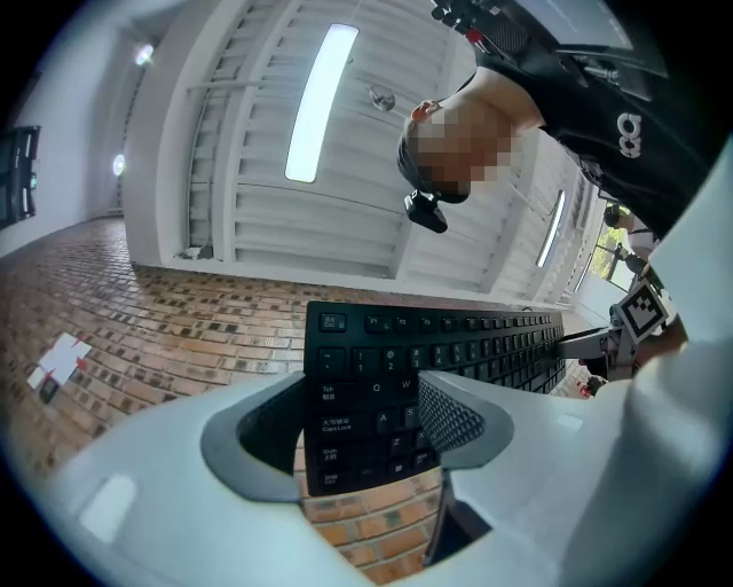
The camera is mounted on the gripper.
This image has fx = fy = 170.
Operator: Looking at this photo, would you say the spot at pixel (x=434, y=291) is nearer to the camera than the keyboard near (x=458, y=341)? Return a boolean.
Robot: false
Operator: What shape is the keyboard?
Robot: A long rectangle
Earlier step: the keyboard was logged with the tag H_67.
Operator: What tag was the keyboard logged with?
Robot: The keyboard was logged with the tag H_67.
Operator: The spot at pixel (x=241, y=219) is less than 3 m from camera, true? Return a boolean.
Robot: true
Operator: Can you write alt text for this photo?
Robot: A fisheye view of a gripper holding a black keyboard above a brick floor, with a person nearby.
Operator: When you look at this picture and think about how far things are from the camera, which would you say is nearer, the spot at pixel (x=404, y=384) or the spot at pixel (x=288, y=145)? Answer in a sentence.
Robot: That would be the spot at pixel (x=404, y=384).
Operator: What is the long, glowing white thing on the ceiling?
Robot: It is a ceiling light.
